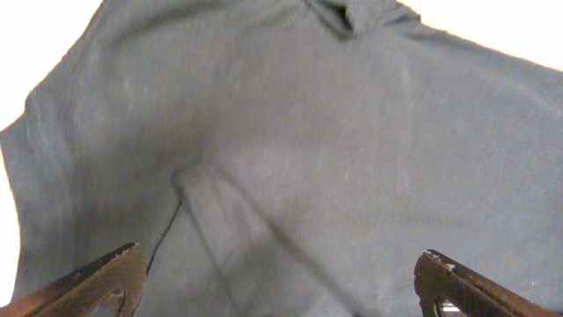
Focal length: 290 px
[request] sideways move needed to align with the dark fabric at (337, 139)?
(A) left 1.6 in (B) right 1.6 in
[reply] B
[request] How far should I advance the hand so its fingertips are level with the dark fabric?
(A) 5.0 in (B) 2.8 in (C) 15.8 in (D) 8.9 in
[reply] A
